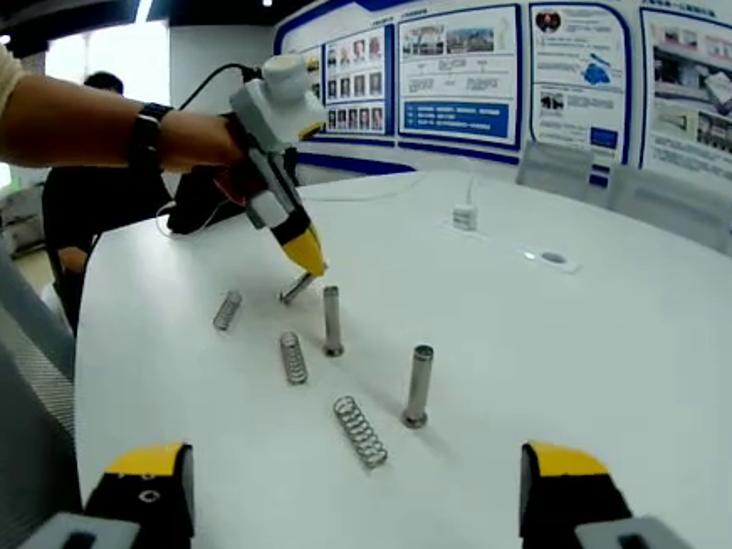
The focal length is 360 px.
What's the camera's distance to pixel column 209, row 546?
0.4 ft
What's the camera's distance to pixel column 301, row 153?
14.2 ft
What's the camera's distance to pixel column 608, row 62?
4.5 ft
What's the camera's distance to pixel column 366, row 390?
0.8 ft
